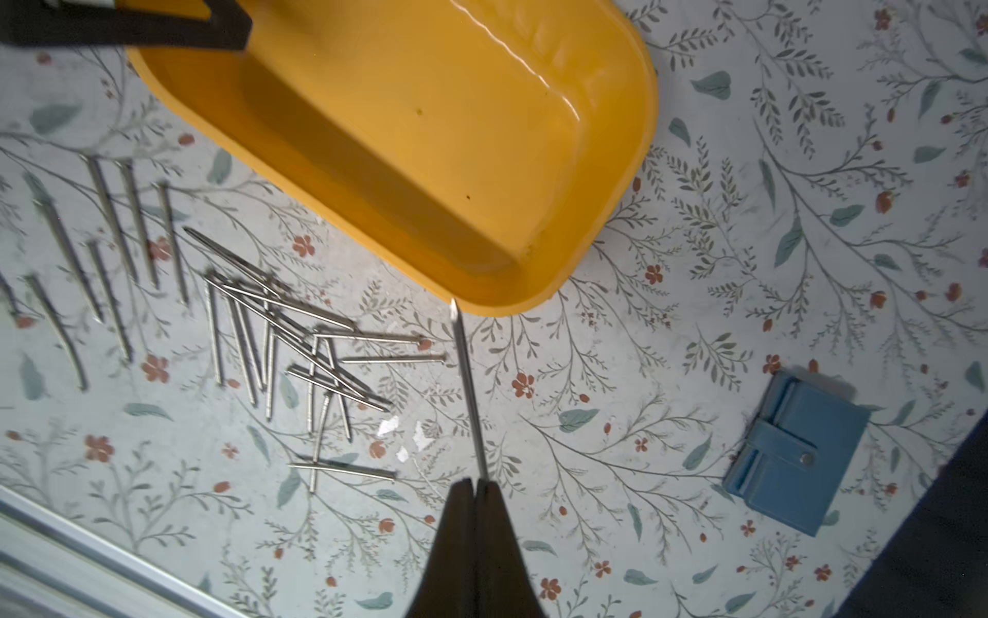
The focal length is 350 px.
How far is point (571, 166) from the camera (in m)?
0.24
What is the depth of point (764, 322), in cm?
28.2
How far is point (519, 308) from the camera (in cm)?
18.8
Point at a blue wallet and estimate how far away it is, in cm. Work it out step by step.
Position in the image: (797, 454)
Edges: (748, 425), (846, 471)
Size in the image = √((846 − 748)² + (471 − 425)²) = 108 px
True size ≈ 8.2 cm
Distance from the camera = focal length × true size ÷ size in the image = 350 × 8.2 ÷ 108 = 26.6 cm
